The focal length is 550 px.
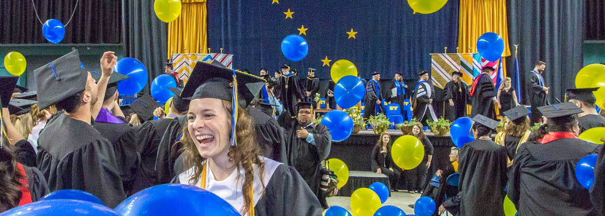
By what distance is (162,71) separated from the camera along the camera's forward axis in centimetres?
1403

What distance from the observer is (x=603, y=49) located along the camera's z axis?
1409 cm

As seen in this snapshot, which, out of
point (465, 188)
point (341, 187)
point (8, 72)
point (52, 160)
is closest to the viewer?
point (52, 160)

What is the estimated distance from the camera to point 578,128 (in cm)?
489

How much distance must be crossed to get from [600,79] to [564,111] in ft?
5.73

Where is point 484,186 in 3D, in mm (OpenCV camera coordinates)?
(1493, 649, 4938)

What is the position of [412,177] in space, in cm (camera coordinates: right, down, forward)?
(167, 107, 899)

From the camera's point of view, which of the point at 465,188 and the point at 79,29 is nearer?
the point at 465,188

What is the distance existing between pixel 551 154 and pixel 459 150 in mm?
3168

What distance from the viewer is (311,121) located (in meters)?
5.58

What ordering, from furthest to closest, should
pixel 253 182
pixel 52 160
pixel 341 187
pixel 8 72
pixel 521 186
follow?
pixel 8 72
pixel 341 187
pixel 521 186
pixel 52 160
pixel 253 182

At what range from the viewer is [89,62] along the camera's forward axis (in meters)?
14.5

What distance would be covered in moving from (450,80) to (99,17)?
8.90 m

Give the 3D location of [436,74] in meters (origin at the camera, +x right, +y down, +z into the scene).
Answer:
(2.94, -0.76, 12.98)

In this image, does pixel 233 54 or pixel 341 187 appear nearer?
pixel 341 187

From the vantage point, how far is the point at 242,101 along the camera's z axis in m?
2.12

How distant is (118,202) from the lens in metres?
2.64

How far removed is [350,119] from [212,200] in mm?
5430

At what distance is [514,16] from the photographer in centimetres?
1351

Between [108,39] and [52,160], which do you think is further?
[108,39]

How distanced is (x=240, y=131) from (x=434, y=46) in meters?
12.3

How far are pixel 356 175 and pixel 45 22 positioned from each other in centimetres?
1011

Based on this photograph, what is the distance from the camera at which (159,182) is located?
10.7 feet
